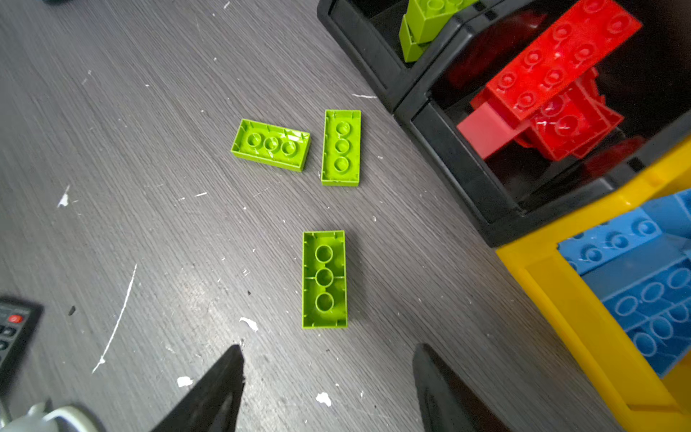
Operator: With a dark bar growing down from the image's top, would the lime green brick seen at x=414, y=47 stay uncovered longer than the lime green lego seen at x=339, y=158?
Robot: No
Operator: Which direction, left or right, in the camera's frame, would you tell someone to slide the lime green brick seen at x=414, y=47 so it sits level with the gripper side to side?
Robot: Left
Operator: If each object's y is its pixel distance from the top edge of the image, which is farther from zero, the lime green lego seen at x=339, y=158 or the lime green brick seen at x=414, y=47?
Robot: The lime green lego
